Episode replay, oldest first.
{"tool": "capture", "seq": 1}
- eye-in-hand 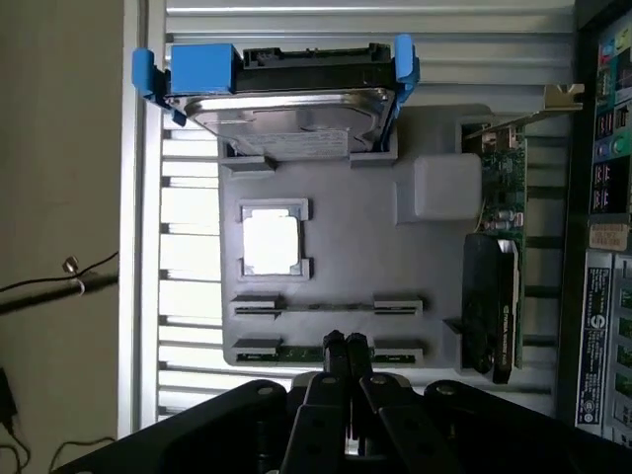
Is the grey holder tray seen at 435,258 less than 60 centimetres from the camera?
yep
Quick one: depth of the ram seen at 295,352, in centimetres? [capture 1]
~30.4 centimetres
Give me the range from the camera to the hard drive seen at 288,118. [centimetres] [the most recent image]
~18.0 centimetres
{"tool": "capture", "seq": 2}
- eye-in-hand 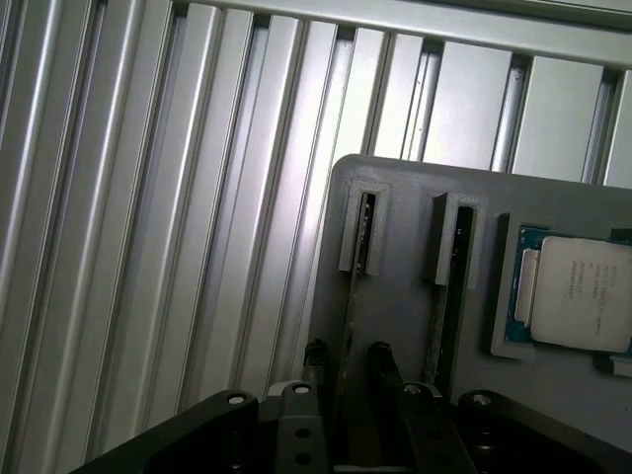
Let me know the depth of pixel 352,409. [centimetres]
~16.6 centimetres
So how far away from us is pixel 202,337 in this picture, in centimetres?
~18.4 centimetres
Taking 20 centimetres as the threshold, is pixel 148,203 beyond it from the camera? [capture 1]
yep
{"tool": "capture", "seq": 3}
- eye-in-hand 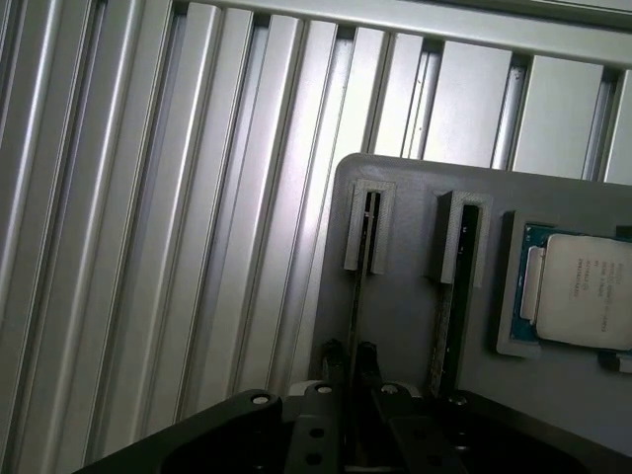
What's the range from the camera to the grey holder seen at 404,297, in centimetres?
~16.5 centimetres
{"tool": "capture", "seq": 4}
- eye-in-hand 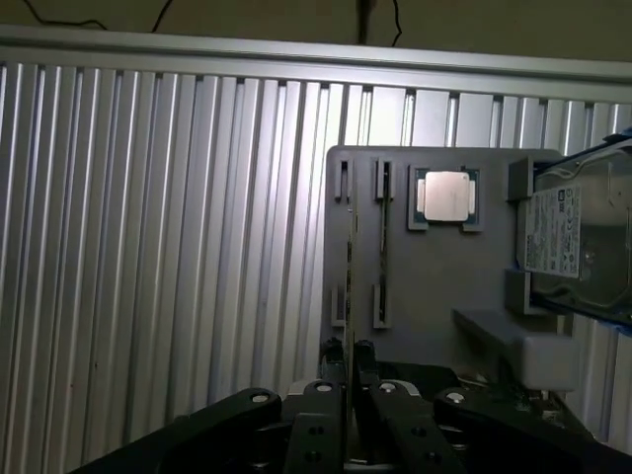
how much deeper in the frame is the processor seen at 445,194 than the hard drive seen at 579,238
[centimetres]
~8.8 centimetres
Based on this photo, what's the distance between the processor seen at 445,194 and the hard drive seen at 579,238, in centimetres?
~11.0 centimetres
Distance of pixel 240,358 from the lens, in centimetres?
~36.1 centimetres
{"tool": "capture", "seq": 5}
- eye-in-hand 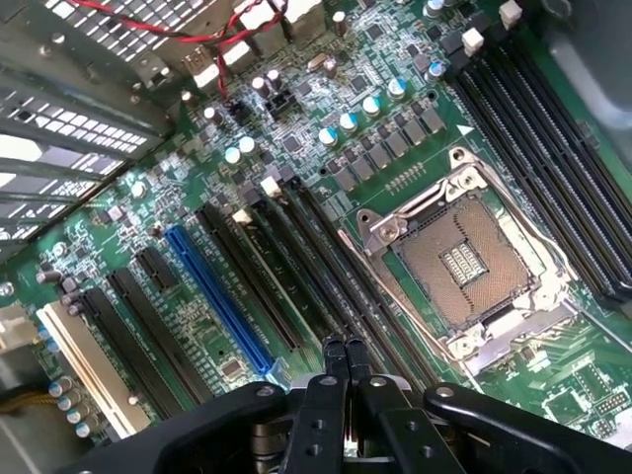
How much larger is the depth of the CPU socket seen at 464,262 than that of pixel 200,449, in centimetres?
~11.3 centimetres
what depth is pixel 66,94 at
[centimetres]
~13.6 centimetres
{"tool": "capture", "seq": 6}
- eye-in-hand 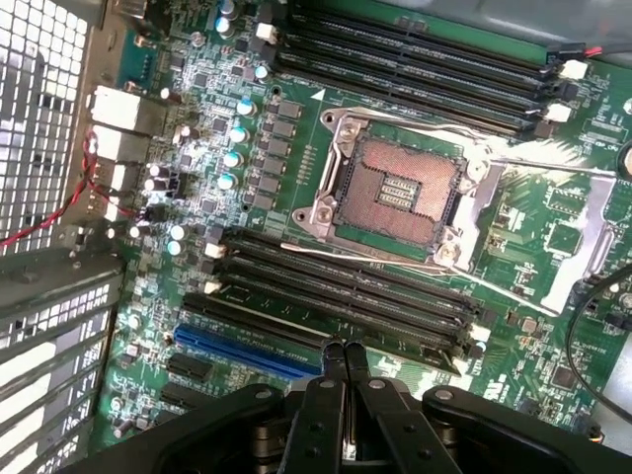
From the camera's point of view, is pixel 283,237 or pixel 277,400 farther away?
pixel 283,237
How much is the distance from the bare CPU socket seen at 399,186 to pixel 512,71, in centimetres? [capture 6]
~8.0 centimetres
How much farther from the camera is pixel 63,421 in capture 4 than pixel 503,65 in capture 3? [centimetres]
19.5 centimetres
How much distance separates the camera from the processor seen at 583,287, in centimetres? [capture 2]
~14.8 centimetres
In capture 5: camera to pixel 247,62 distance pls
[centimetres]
~19.7 centimetres
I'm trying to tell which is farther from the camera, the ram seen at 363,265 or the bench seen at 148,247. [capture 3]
the bench
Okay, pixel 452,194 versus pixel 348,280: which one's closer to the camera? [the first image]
pixel 452,194
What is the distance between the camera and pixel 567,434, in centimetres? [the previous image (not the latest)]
~8.1 centimetres
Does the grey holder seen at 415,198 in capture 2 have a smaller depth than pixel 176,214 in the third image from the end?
yep
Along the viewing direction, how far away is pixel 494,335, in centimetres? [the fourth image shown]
~24.9 centimetres
